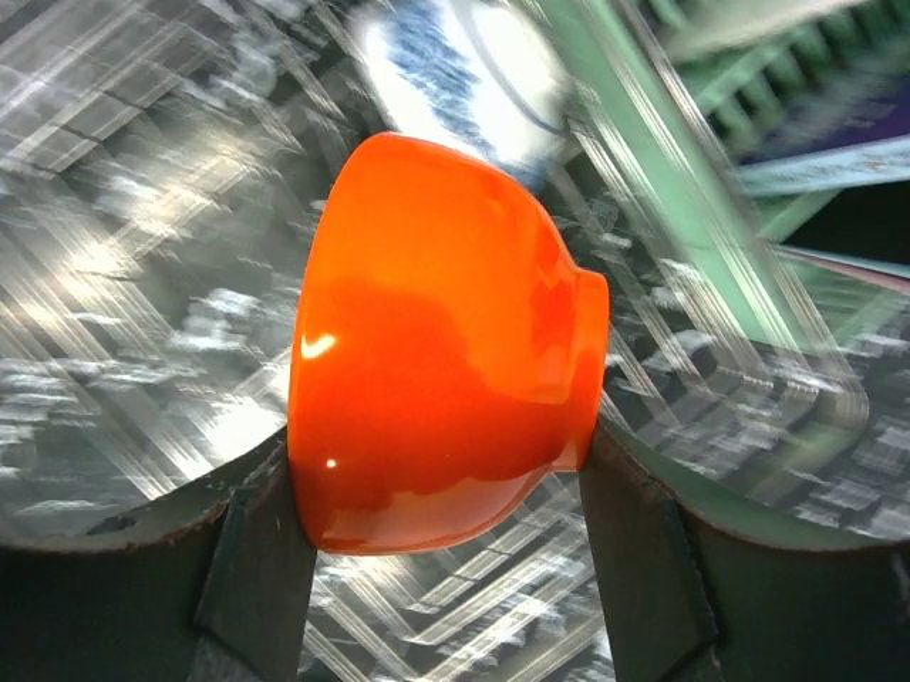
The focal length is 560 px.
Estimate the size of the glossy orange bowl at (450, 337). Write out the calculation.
Real span ≈ 8.8 cm
Edges: (420, 550), (476, 160)
Apparent span = √((476 − 420)² + (550 − 160)²) = 394 px
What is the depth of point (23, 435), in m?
0.351
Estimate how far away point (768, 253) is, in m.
0.280
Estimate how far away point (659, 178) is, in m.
0.334
